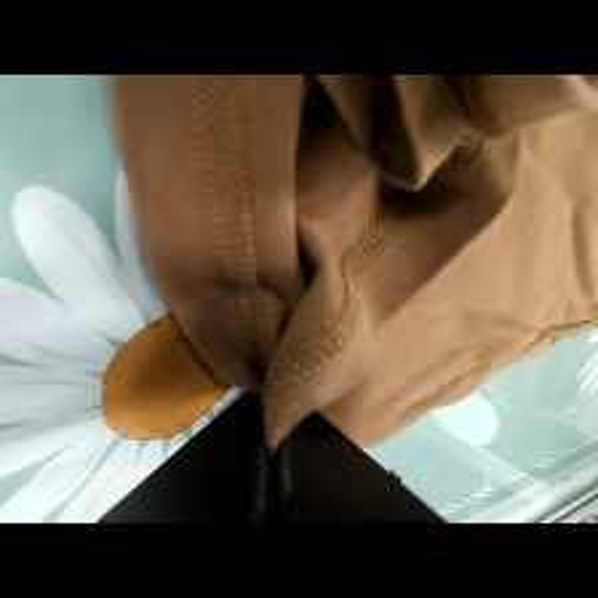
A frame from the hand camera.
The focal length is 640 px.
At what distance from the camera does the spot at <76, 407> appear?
13.9 cm
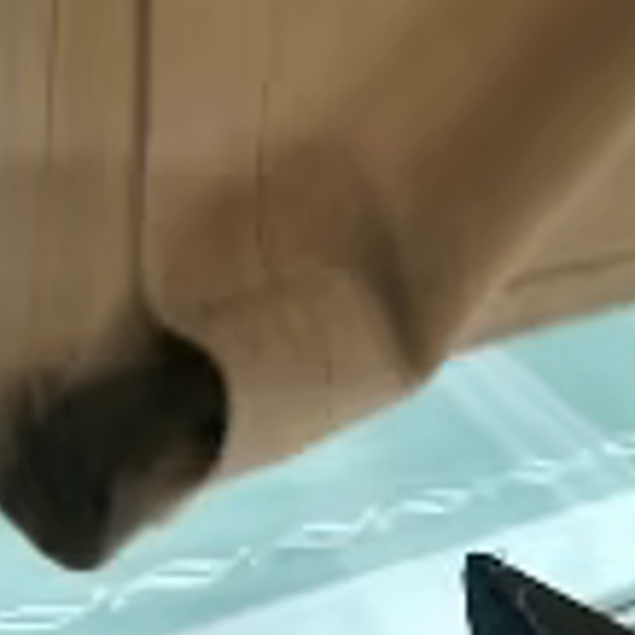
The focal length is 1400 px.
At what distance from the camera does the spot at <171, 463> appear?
26.0 cm
